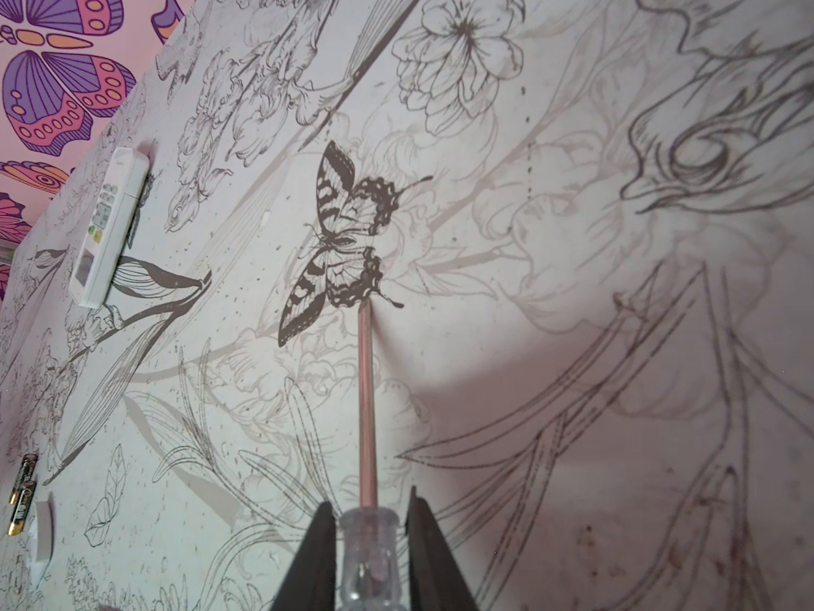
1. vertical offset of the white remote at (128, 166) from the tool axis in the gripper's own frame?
4.9 cm up
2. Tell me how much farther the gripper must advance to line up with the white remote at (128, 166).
26.2 cm
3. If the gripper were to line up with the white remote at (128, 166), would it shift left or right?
left
